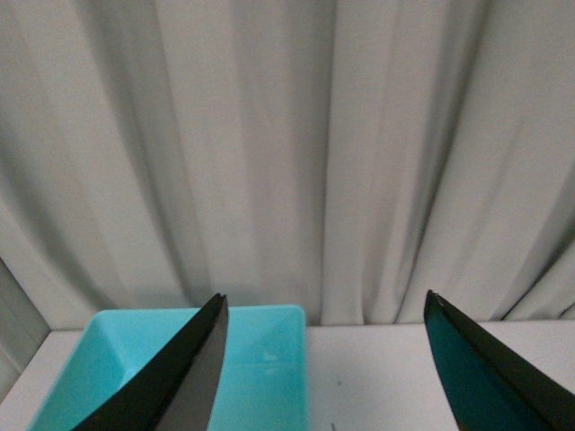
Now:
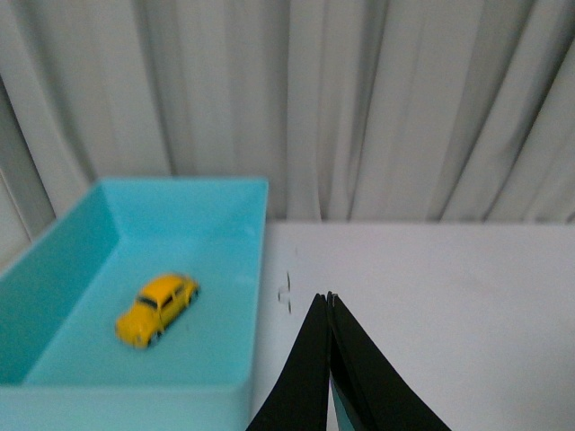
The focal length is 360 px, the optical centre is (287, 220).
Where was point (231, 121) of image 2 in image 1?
[254, 236]
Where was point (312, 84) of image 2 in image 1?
[360, 198]
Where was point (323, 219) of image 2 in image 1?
[366, 321]
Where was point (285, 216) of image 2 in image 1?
[319, 322]
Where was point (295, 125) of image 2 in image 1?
[335, 239]
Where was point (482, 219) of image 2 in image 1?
[560, 314]
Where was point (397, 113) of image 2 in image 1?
[469, 222]
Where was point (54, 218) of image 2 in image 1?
[48, 331]
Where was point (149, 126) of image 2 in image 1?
[151, 249]
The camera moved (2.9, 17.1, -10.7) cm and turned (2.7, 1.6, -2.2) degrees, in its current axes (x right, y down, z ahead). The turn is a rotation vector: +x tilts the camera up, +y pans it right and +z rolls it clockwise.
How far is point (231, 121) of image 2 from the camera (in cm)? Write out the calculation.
Same point in image 1: (254, 236)
Lens distortion: small
Without the rotation = (254, 236) rotated by (-2.7, -1.6, 2.2) degrees = (243, 252)
Shift in y = 252 − 121 = 131 px
Pixels from centre = 252 − 220 = 32 px
Depth = (focal length × move down − pixels from centre × move ahead) / shift = (360 × 17.1 − 32 × (-10.7)) / 131 = (6156 − (-342.4)) / 131 = 6498.4 / 131 = 49.6 cm
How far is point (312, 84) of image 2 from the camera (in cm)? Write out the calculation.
Same point in image 1: (360, 198)
Lens distortion: small
Without the rotation = (360, 198) rotated by (-2.7, -1.6, 2.2) degrees = (350, 218)
Shift in y = 218 − 84 = 134 px
Pixels from centre = 218 − 220 = -2 px
Depth = (focal length × move down − pixels from centre × move ahead) / shift = (360 × 17.1 − (-2) × (-10.7)) / 134 = (6156 − 21.4) / 134 = 6134.6 / 134 = 45.8 cm
